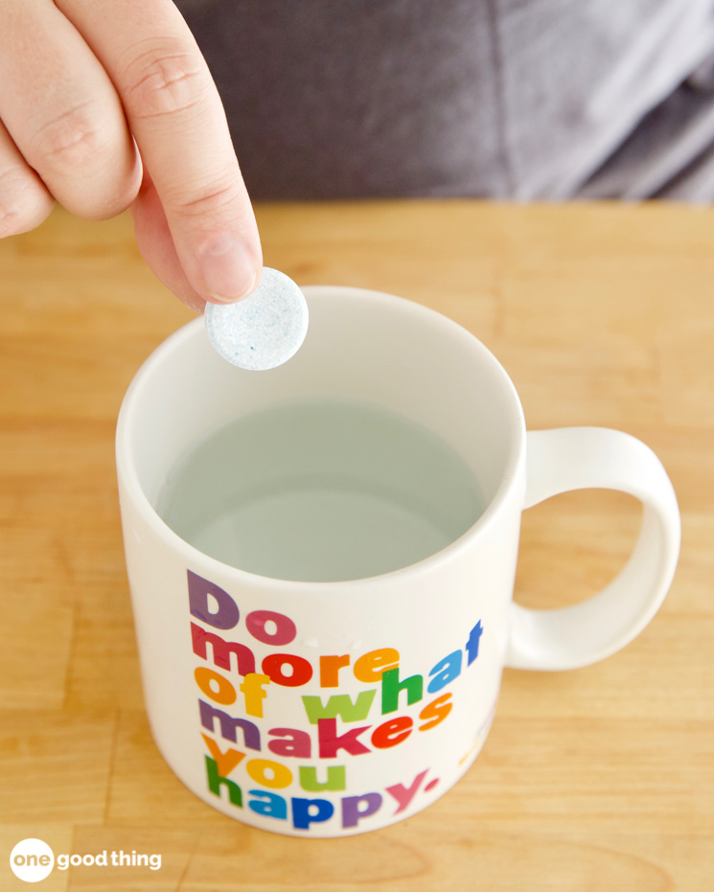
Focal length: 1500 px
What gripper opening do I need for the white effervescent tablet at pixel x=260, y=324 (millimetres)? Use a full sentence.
For the white effervescent tablet at pixel x=260, y=324, the width is 21mm.
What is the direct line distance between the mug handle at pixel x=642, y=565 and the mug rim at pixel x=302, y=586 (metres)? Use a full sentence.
A string stretched from the mug handle at pixel x=642, y=565 to the mug rim at pixel x=302, y=586 would measure 0.091m.
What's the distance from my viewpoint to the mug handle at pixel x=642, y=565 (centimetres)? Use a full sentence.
The distance between the lens and the mug handle at pixel x=642, y=565 is 33.6cm.
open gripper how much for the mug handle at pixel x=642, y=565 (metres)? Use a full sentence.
The estimated width of the mug handle at pixel x=642, y=565 is 0.035m.
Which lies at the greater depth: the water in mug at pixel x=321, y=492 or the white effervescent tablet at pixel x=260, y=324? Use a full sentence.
Given the water in mug at pixel x=321, y=492 and the white effervescent tablet at pixel x=260, y=324, the farther one from the lens is the water in mug.
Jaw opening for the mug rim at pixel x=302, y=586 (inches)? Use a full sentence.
A grasp on the mug rim at pixel x=302, y=586 requires a jaw opening of about 3.2in.
